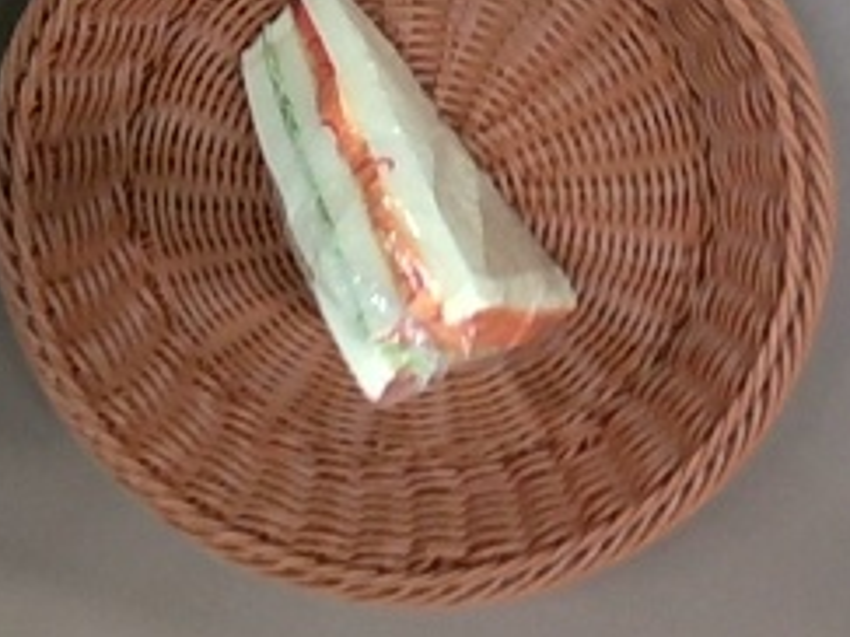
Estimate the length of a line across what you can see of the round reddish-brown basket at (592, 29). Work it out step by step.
True size ~ 28.8 cm
Edges: (2, 89), (820, 293)
Apparent size = sqrt((820 - 2)**2 + (293 - 89)**2) = 843 px
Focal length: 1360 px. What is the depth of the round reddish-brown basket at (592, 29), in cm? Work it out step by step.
Depth = focal length * true size / apparent size = 1360 * 28.8 / 843 = 46.5 cm
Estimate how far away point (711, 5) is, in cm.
45.1
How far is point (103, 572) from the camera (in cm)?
57.3
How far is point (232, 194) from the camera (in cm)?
50.9
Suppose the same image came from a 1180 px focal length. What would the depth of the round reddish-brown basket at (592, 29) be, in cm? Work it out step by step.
Depth = focal length * true size / apparent size = 1180 * 28.8 / 843 = 40.3 cm
